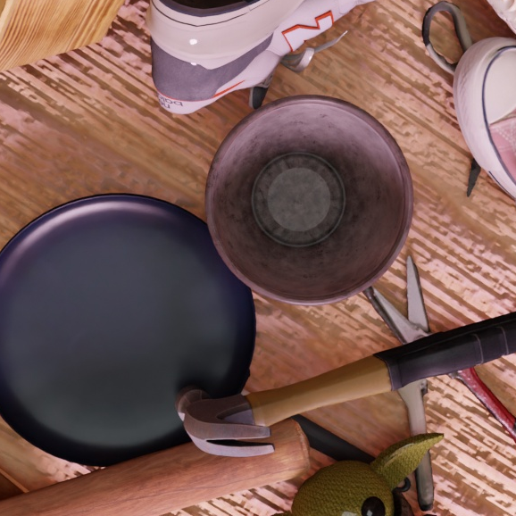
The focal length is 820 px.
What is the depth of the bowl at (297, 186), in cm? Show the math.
Opposite edges: (309, 94), (309, 305)
True size ≈ 15.3 cm
Apparent size = 305 − 94 = 211 px
Distance = focal length × true size ÷ apparent size = 820 × 15.3 ÷ 211 = 59.5 cm
